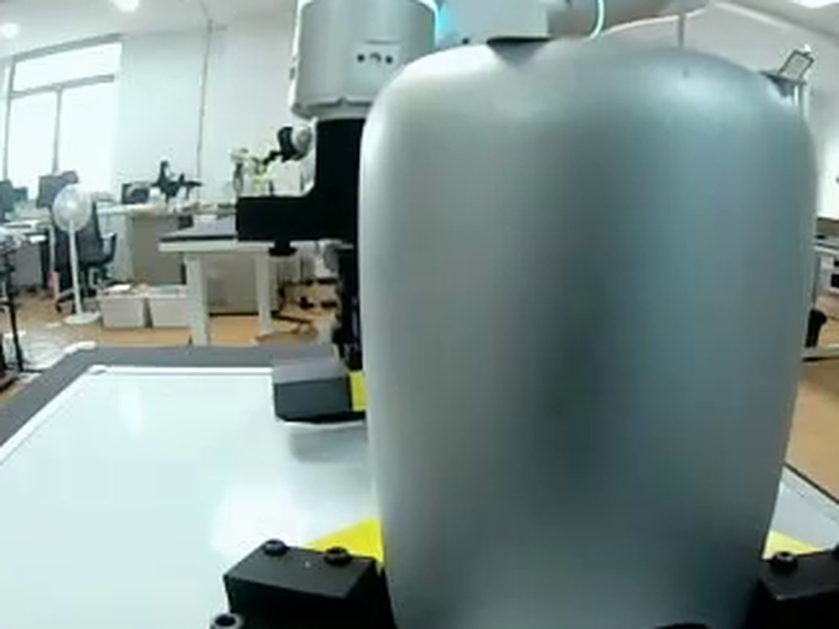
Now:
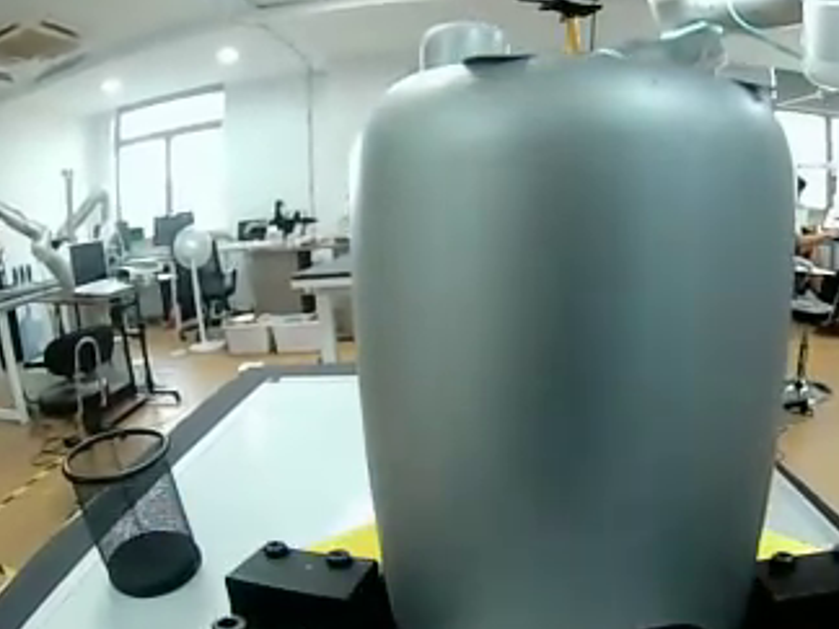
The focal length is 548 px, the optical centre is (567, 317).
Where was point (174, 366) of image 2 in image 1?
[48, 340]
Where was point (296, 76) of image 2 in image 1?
[195, 28]
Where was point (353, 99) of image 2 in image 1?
[252, 57]
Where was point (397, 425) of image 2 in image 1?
moved
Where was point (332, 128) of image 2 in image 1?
[227, 86]
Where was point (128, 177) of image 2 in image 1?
[17, 131]
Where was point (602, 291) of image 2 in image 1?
moved
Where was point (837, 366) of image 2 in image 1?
hidden
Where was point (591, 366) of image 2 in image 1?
moved
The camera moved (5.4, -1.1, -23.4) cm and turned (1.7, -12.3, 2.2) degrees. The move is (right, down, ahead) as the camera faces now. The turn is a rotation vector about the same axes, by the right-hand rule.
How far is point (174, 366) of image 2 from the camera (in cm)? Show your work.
In image 1: (48, 340)
Lens distortion: too large to triangulate
Estimated depth ≈ 316.4 cm
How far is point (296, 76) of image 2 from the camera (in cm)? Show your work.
In image 1: (195, 28)
Lens distortion: too large to triangulate
Estimated depth ≈ 463.2 cm
